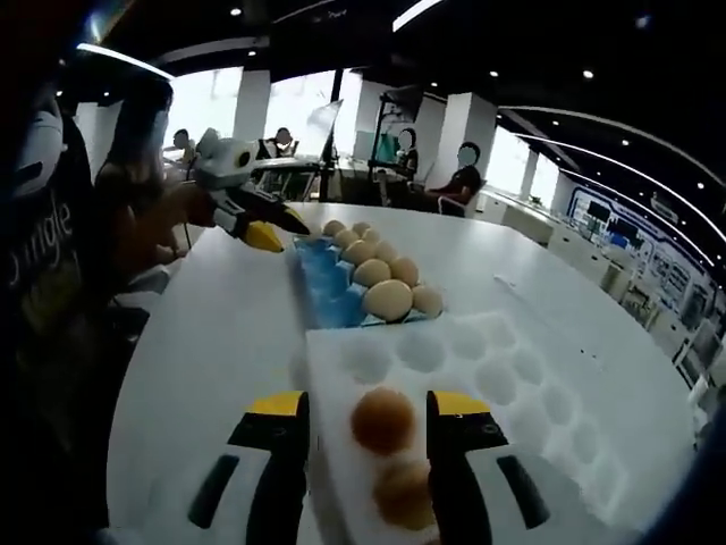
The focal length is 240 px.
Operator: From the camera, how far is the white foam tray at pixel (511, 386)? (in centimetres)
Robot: 16.8cm
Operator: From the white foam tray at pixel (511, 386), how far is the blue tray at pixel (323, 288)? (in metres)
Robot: 0.215m
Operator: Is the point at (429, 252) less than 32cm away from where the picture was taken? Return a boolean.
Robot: false
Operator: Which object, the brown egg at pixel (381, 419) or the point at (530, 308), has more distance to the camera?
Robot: the point at (530, 308)
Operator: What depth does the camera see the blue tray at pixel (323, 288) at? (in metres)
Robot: 0.261m
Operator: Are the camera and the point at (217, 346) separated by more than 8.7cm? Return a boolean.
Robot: true
